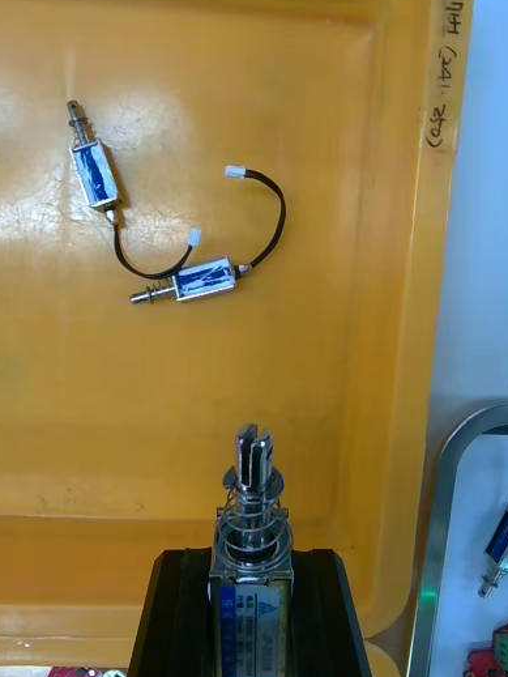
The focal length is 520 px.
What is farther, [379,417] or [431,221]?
[379,417]

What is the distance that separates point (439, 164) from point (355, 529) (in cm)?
17.5

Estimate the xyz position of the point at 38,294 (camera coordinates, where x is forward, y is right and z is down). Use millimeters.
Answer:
(263, -111, -23)

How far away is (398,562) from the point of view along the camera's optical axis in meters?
0.227

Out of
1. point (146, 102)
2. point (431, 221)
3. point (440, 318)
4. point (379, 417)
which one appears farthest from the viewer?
point (440, 318)

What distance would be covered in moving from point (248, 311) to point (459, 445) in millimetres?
128

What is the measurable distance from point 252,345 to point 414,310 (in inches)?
3.70

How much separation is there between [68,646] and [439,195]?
24.7 cm

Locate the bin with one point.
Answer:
[342, 350]

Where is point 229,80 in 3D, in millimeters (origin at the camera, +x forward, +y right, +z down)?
(253, -12, -130)

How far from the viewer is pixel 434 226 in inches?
8.08

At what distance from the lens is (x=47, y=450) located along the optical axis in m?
0.277

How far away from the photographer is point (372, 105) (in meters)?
0.253

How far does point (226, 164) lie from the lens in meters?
0.259

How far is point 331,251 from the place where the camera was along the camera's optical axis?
270 millimetres

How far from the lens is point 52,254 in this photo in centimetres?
26.1

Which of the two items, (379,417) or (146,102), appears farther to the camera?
(146,102)

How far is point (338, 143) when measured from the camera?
0.261 meters
